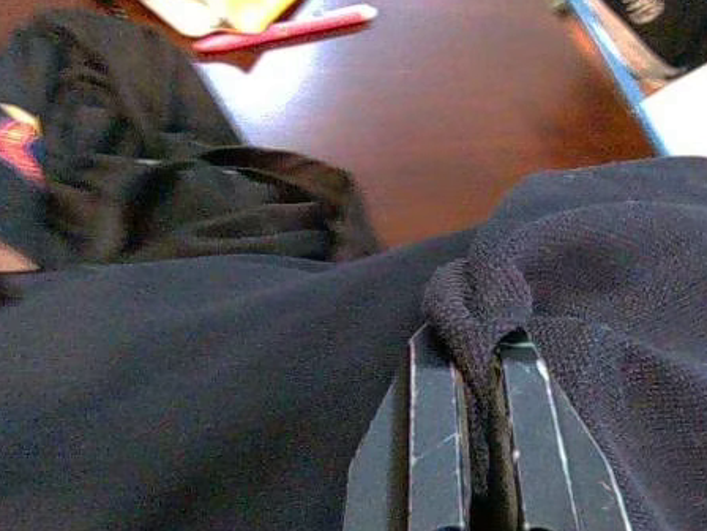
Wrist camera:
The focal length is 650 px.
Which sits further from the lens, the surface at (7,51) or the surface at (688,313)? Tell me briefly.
the surface at (7,51)
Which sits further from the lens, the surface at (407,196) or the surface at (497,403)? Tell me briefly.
the surface at (407,196)
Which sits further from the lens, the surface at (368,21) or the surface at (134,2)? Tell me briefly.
the surface at (368,21)
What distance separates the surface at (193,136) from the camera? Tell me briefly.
Its depth is about 31.9 cm.
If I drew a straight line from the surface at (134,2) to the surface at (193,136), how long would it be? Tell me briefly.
I'd say 13.2 cm.
